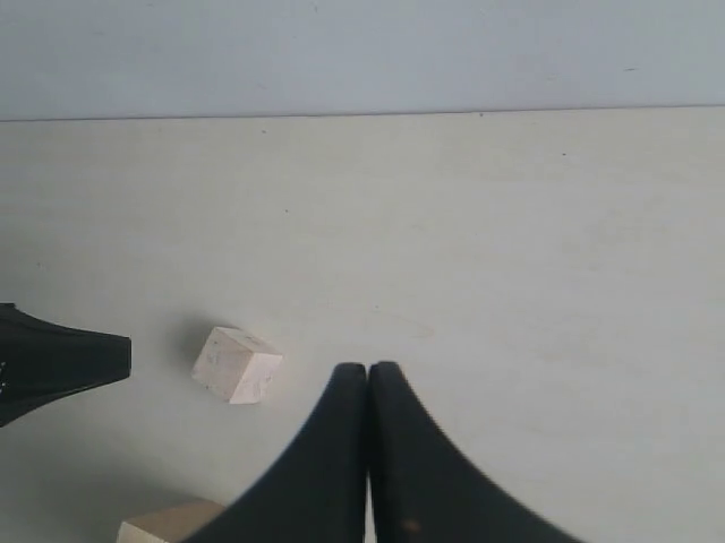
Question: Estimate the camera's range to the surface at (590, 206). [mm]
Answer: 345

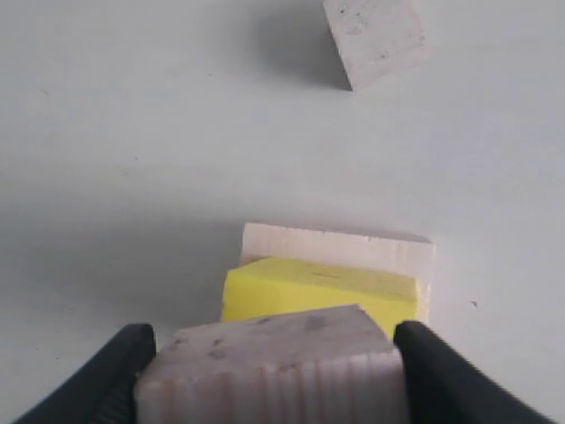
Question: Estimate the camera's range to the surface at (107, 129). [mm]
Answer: 341

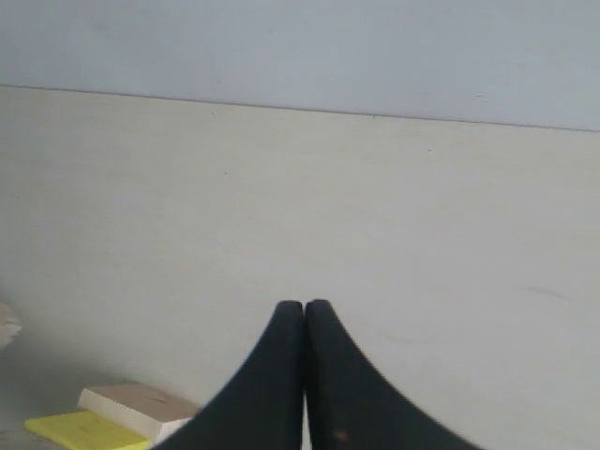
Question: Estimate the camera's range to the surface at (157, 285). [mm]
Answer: 470

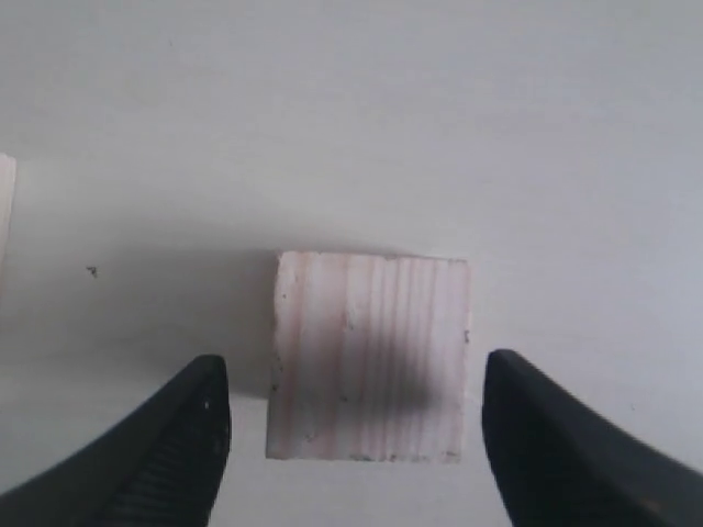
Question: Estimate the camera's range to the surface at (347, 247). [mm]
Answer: 181

